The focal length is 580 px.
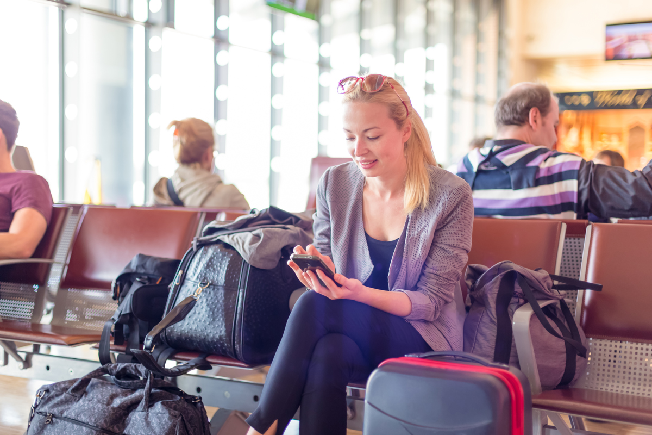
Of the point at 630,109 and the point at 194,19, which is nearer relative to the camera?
the point at 194,19

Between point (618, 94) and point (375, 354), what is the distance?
457 inches

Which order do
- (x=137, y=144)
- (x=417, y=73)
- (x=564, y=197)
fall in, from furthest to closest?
1. (x=417, y=73)
2. (x=137, y=144)
3. (x=564, y=197)

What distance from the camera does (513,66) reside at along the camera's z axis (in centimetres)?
1282

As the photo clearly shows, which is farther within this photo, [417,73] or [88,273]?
[417,73]

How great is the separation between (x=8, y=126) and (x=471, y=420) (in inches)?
93.3

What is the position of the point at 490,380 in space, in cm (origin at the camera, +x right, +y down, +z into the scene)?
(33, 33, 117)

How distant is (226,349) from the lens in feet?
5.93

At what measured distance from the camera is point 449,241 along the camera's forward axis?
172 cm

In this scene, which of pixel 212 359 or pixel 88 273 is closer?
pixel 212 359

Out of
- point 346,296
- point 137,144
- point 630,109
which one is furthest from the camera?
point 630,109

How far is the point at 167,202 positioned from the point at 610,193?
8.24 ft

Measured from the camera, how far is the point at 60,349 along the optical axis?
2.69m

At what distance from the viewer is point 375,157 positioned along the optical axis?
1.73m

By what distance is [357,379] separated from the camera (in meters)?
1.59

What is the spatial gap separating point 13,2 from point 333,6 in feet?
14.3

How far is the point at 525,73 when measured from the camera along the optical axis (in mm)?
13219

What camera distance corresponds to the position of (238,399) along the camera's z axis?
2.04 meters

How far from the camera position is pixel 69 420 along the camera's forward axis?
5.50 ft

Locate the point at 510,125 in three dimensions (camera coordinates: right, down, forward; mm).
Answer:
(809, -402, 2537)

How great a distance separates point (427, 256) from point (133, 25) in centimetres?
518

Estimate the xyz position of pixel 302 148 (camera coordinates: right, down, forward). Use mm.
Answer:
(-312, -936, 7816)

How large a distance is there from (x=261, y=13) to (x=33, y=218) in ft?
17.2
